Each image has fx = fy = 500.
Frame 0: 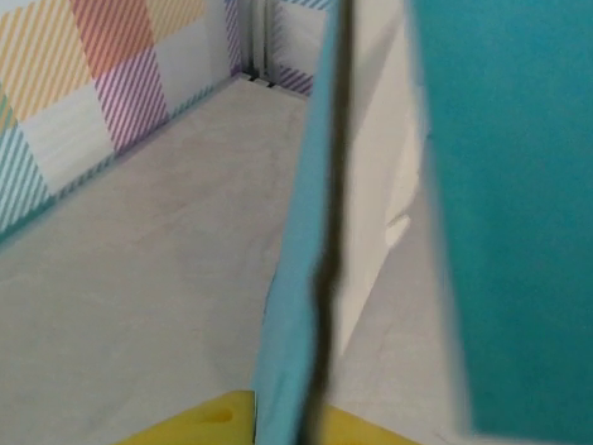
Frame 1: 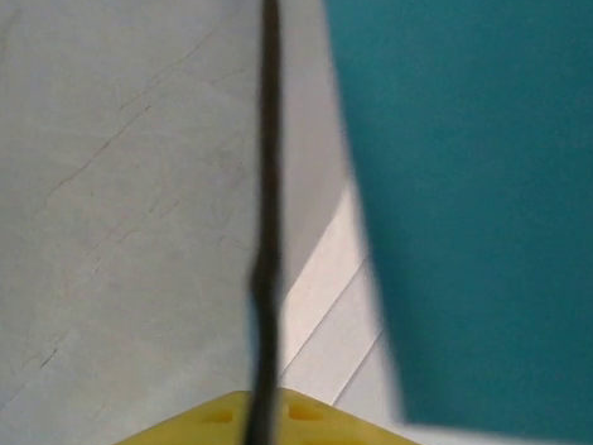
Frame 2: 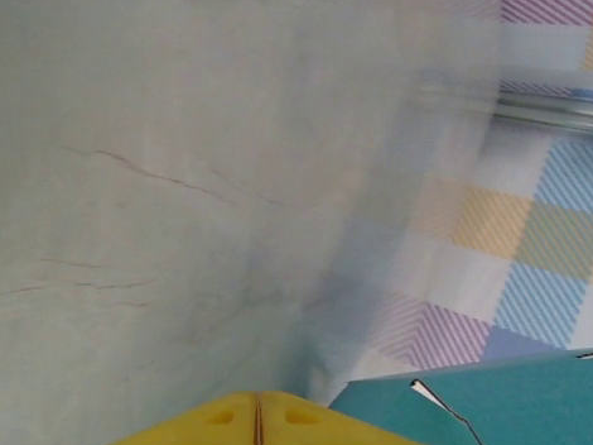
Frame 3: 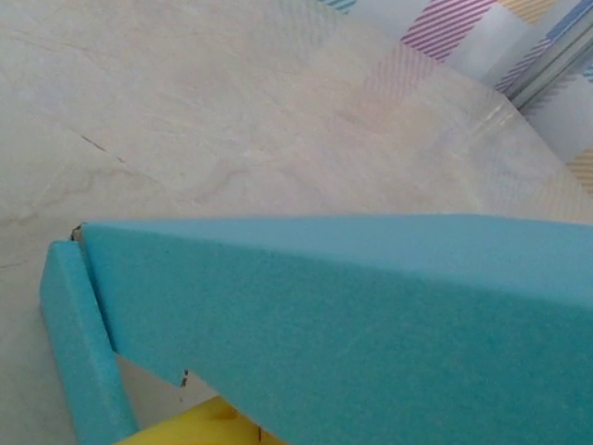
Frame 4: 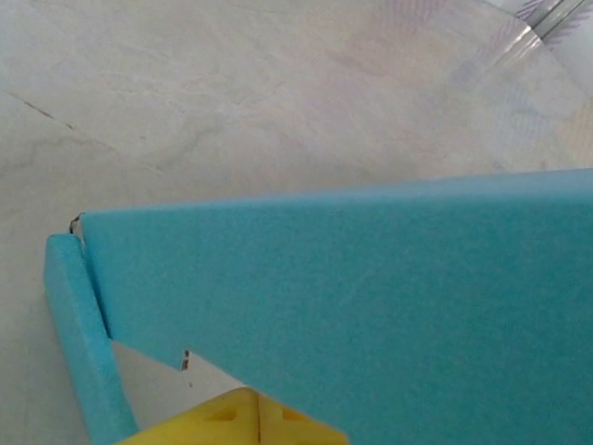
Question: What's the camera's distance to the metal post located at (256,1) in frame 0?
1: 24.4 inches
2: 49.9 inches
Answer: 1

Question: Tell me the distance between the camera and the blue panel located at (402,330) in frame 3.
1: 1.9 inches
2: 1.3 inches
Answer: 1

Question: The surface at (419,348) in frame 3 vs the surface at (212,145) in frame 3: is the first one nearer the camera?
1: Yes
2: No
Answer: 1

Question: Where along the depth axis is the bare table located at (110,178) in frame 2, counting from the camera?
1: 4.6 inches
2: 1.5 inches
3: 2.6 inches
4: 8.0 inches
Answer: 1

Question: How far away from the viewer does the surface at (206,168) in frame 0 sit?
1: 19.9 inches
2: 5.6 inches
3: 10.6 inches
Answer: 1

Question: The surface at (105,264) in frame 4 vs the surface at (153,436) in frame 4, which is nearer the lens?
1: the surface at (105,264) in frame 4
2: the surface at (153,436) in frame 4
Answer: 2

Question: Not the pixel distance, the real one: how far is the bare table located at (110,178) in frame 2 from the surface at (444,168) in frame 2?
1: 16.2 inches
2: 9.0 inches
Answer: 1

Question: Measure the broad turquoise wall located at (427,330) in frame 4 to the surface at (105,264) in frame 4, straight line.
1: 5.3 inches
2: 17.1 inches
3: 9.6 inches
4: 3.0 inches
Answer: 4

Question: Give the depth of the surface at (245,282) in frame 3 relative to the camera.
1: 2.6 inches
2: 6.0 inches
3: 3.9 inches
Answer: 1

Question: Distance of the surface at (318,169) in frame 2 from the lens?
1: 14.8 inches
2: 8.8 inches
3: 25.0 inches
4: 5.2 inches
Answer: 2

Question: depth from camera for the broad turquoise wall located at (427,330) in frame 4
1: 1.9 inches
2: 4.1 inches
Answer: 1

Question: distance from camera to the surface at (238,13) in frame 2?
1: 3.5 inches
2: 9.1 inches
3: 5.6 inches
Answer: 3

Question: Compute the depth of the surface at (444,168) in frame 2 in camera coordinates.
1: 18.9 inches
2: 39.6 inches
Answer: 1

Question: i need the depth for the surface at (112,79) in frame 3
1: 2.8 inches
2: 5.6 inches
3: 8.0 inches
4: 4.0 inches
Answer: 3

